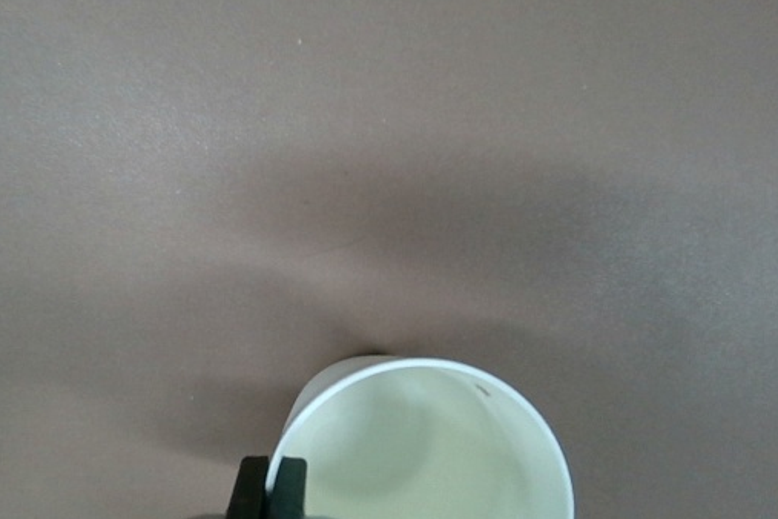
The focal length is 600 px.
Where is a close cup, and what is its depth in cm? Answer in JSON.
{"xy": [421, 449], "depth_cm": 21.7}
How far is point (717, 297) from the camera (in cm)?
21.8
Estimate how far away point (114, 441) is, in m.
0.234
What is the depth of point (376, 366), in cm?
16.0
